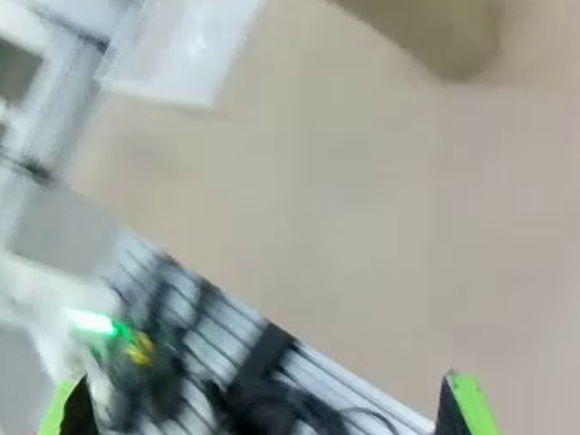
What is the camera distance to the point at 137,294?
0.998m

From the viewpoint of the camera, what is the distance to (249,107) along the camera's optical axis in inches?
28.25

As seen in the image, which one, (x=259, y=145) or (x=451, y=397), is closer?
(x=451, y=397)

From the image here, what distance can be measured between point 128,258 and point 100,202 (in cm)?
17.2

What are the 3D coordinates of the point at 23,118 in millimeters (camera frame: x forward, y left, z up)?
(3885, 1765, 657)

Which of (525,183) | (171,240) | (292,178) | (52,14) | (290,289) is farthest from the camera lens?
(52,14)

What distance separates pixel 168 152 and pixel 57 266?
2.632 meters

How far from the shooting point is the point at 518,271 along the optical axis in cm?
39.1

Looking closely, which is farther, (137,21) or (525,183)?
(137,21)

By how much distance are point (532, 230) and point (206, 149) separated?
0.459m

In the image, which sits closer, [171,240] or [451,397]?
[451,397]

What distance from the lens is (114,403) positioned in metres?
0.891

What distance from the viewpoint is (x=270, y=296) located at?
1.856 feet

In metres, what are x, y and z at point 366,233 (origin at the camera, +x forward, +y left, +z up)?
(0.506, -0.062, -0.013)

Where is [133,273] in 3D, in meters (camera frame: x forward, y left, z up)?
(1.041, 0.264, -0.096)

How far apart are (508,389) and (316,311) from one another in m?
0.190

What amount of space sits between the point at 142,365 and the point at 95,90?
3.506 meters

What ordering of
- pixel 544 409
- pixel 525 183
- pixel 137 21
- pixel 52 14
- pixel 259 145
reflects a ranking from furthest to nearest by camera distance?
pixel 52 14
pixel 137 21
pixel 259 145
pixel 525 183
pixel 544 409

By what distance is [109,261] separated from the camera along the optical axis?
1.129 meters

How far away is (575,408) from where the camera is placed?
1.075 feet

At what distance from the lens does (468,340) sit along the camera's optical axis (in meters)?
0.400

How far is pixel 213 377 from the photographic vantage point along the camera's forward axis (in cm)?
80.8

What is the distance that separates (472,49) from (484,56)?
0.016 m
